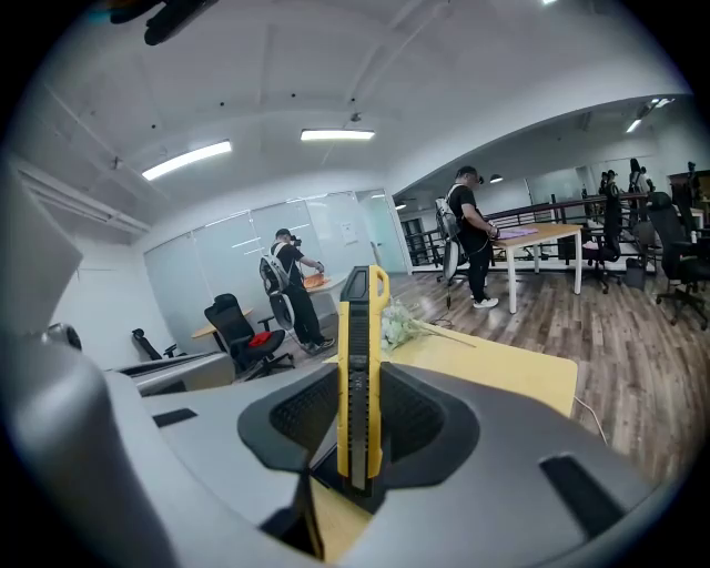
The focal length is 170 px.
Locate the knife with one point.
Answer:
(362, 333)

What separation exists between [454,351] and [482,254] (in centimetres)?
147.1

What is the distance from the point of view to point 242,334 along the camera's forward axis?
5.142ft

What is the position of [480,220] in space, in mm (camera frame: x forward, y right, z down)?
(1229, 1061, -552)

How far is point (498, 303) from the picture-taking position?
1556 mm

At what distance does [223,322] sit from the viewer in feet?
4.591

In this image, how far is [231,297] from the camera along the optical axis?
1564mm

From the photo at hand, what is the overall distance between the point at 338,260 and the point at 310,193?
4.669 feet

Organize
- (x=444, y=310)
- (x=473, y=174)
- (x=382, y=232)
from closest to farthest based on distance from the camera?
(x=473, y=174), (x=444, y=310), (x=382, y=232)

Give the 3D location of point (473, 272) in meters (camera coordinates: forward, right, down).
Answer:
(1.527, 1.165, -0.113)

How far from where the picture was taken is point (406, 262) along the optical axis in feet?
13.584

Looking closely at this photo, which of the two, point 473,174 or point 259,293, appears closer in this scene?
point 473,174

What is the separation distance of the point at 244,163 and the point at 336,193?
6.142 feet

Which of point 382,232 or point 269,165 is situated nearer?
point 269,165

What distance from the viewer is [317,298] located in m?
3.066

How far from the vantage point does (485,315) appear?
147.0cm

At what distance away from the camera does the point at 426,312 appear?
202.2 cm

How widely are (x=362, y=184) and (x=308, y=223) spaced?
5.181 feet
